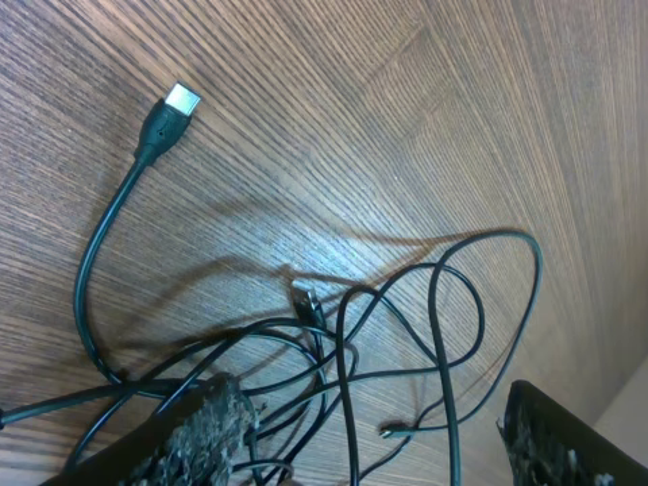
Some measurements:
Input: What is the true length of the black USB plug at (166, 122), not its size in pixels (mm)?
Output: 29
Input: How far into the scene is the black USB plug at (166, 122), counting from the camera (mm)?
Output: 141
